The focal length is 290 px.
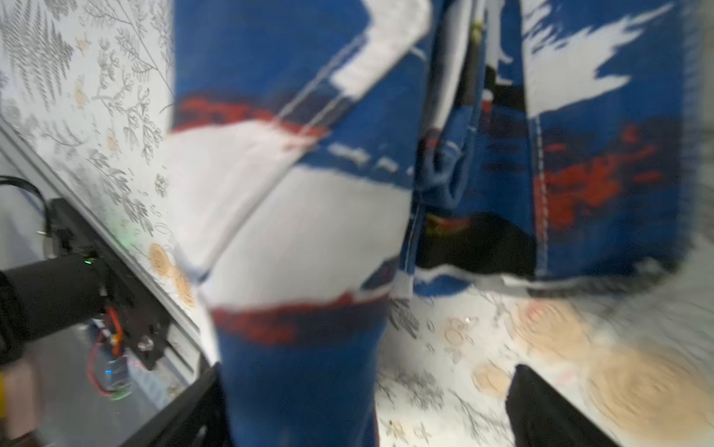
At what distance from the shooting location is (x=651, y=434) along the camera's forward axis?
116mm

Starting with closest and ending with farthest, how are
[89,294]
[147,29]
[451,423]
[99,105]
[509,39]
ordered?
1. [509,39]
2. [451,423]
3. [147,29]
4. [99,105]
5. [89,294]

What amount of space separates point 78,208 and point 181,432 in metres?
0.346

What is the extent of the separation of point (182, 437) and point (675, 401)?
0.173m

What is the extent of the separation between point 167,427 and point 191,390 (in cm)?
1.2

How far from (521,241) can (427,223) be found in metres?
0.041

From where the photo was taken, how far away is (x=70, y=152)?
296mm

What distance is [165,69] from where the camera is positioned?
0.208 m

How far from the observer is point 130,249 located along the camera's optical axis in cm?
27.9

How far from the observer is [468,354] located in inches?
5.73

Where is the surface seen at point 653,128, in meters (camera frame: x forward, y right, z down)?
(0.095, 0.104, -0.031)

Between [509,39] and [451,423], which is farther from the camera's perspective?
[451,423]

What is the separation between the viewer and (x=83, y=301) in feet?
0.924

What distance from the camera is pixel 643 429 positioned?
0.117 m

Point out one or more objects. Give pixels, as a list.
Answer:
- pants (300, 181)

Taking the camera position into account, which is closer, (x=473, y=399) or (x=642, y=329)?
(x=642, y=329)

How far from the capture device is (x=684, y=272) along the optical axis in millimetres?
101

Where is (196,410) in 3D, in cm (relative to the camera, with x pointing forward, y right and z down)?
(7.9, -4.2, 4.6)
